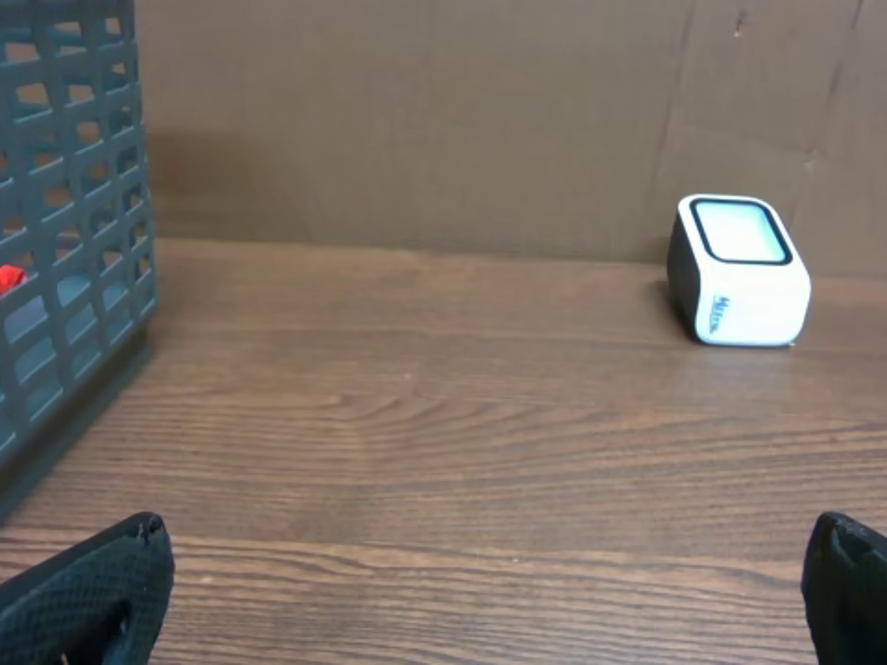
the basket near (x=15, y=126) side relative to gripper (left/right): Left.
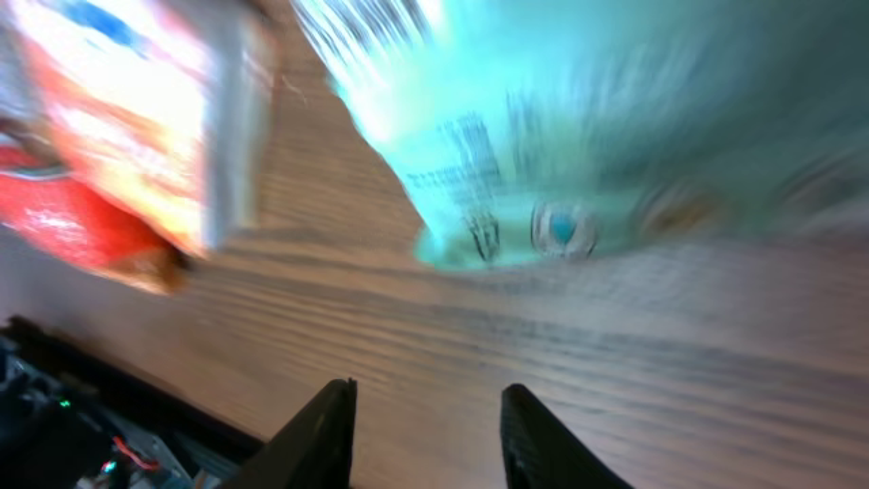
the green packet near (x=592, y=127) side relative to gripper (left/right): Right.
